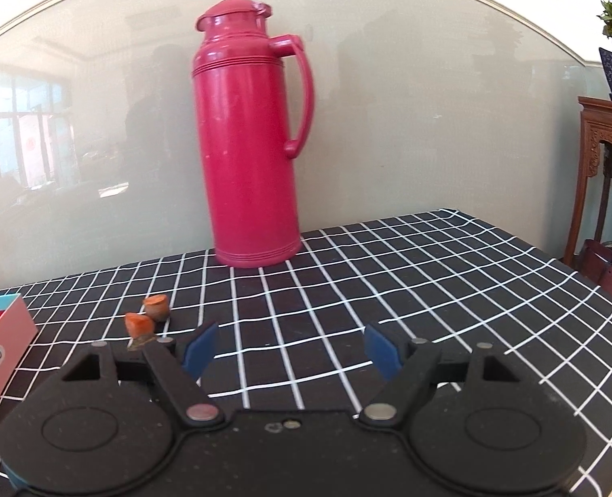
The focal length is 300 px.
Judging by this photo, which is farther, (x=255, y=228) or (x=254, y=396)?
(x=255, y=228)

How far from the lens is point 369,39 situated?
44.0cm

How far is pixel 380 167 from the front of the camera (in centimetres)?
53.3

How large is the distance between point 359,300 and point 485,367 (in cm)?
23.9

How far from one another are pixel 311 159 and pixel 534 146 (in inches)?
25.92

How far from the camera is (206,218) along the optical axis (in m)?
0.485

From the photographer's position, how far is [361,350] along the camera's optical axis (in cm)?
24.4

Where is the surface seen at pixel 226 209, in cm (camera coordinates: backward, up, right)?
(-38.7, 5.1, -10.4)

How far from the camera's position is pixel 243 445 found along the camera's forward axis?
46 millimetres

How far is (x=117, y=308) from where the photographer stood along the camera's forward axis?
318mm

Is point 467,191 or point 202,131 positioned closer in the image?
point 202,131

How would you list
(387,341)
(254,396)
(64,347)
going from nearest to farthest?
(387,341)
(254,396)
(64,347)

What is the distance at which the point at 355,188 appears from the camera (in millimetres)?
535

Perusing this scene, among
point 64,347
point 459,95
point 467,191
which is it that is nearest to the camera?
point 64,347

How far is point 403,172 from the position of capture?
0.548 metres

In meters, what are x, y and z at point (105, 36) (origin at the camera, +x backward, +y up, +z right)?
(-0.322, 0.359, -0.328)

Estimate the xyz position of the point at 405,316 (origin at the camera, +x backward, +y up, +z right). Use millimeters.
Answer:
(-280, -67, 99)

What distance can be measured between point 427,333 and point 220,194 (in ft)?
0.986

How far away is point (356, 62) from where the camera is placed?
45.2 cm

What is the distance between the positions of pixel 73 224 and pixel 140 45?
33.2cm

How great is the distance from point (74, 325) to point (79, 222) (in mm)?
233

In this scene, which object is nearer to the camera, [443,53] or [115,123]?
[115,123]

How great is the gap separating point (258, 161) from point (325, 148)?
0.566ft
